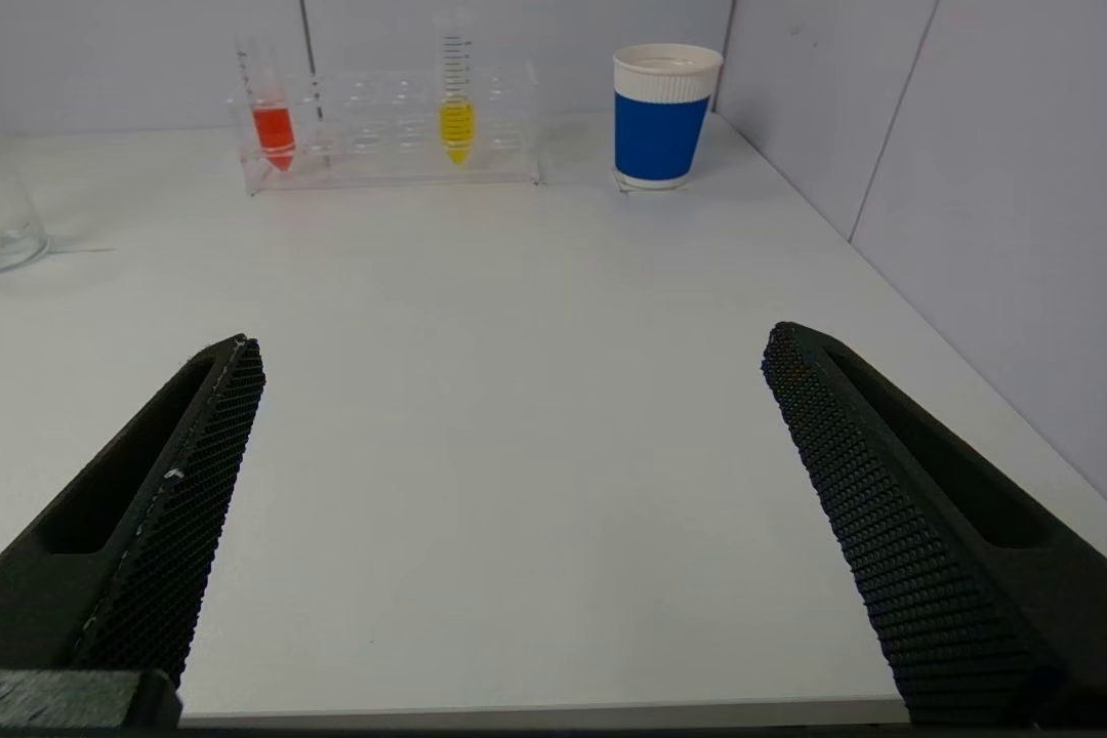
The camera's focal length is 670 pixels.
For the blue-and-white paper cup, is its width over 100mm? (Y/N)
N

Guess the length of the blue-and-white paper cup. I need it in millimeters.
106mm

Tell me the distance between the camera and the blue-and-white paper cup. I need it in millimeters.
454mm

